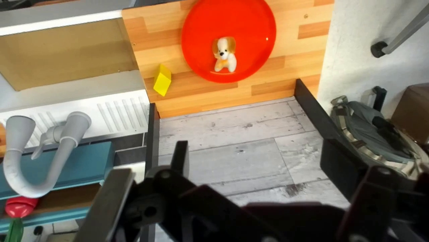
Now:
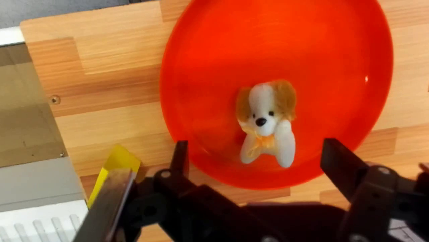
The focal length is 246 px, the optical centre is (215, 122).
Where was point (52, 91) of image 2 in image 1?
[133, 40]
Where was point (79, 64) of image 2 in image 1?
[145, 28]
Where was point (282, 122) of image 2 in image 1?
[230, 54]
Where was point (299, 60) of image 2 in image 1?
[239, 26]
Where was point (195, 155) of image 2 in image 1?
[195, 68]
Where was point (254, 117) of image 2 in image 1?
[219, 52]
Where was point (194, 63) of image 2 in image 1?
[194, 27]
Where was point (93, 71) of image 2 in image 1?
[151, 31]
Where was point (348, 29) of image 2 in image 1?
[259, 13]
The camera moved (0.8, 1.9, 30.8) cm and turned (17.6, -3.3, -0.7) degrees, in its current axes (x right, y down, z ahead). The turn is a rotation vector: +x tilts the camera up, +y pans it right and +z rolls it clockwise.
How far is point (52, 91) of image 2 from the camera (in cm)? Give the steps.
Match in image 1: (133, 40)
Lens distortion: small
With the camera's turn undone = (133, 40) rotated by (-17.6, 3.3, 0.7) degrees = (153, 118)
Disparity in x = 153 - 52 = 101 px
Pixels from centre = 153 - 215 = -62 px
Depth = (focal length · move right - pixels from centre · move ahead) / disparity = (246 · 0.8 - (-62) · 30.8) / 101 = (196.8 - (-1909.6)) / 101 = 2106.4 / 101 = 20.9 cm
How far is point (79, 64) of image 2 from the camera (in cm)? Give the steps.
Match in image 1: (145, 28)
Lens distortion: small
With the camera's turn undone = (145, 28) rotated by (-17.6, 3.3, 0.7) degrees = (165, 108)
Disparity in x = 165 - 79 = 86 px
Pixels from centre = 165 - 215 = -50 px
Depth = (focal length · move right - pixels from centre · move ahead) / disparity = (246 · 0.8 - (-50) · 30.8) / 86 = (196.8 - (-1540)) / 86 = 1736.8 / 86 = 20.2 cm
